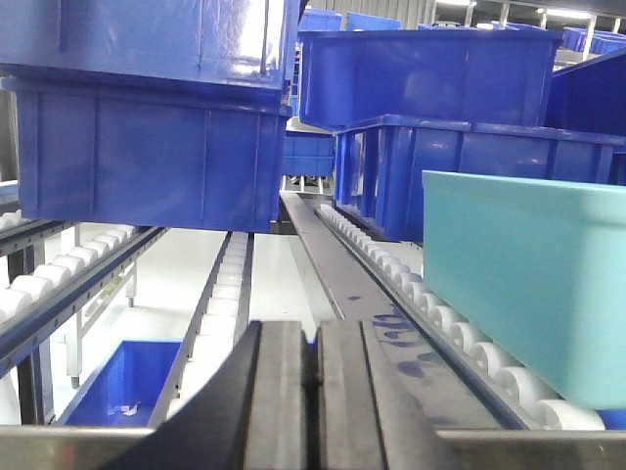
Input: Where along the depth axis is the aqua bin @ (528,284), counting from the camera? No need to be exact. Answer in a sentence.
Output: As far as I can tell, the aqua bin @ (528,284) is 29 cm from the camera.
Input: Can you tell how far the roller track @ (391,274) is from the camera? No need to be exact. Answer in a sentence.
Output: The picture puts the roller track @ (391,274) at a depth of 48 cm.
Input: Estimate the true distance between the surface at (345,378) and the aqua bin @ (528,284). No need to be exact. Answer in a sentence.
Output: The estimated distance from the aqua bin @ (528,284) to the surface at (345,378) is 24 cm.
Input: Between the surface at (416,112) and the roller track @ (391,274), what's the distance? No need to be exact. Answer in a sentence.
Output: Going straight from the surface at (416,112) to the roller track @ (391,274) covers 48 cm.
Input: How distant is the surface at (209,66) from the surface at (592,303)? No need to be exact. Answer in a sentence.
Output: As the crow flies, the surface at (592,303) to the surface at (209,66) is 45 cm.
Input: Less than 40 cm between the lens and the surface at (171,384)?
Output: yes
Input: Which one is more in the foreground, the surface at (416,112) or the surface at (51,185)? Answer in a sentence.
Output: The surface at (416,112) and the surface at (51,185) differ in depth, and the closer of them is the surface at (51,185).
